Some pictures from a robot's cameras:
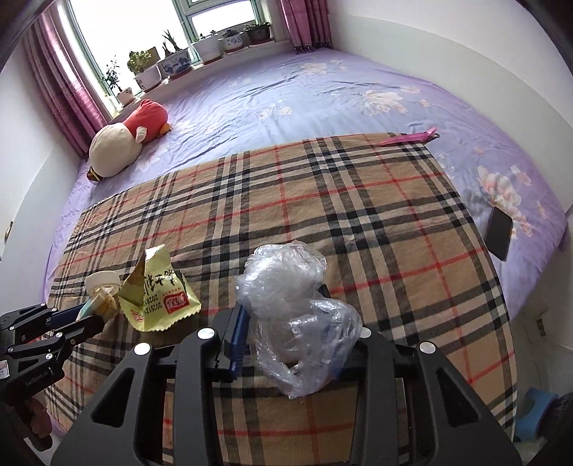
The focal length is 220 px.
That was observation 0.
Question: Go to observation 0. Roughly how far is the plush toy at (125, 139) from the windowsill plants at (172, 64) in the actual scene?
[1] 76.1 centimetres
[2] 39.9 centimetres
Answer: 1

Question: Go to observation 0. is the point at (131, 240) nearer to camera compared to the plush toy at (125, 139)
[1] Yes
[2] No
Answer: 1

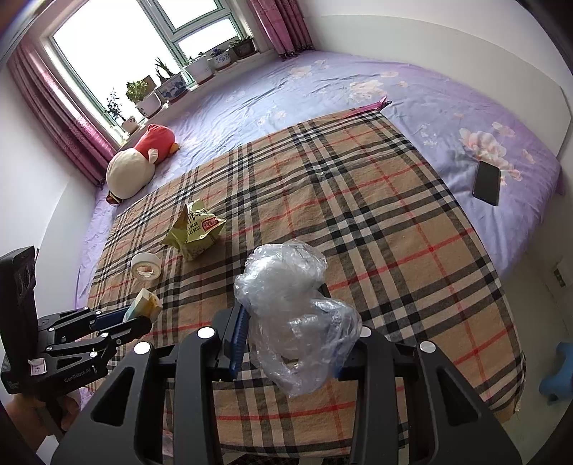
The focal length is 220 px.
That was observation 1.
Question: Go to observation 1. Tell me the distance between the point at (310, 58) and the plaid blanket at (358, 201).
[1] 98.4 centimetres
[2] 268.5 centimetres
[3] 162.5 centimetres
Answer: 3

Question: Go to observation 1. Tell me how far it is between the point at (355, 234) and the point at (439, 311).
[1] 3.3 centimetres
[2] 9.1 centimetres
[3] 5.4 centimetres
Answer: 2

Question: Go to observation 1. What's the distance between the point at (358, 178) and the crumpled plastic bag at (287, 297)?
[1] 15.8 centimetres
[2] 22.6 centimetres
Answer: 1

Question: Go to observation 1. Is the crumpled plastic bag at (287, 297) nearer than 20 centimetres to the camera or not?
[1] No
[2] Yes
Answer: 2

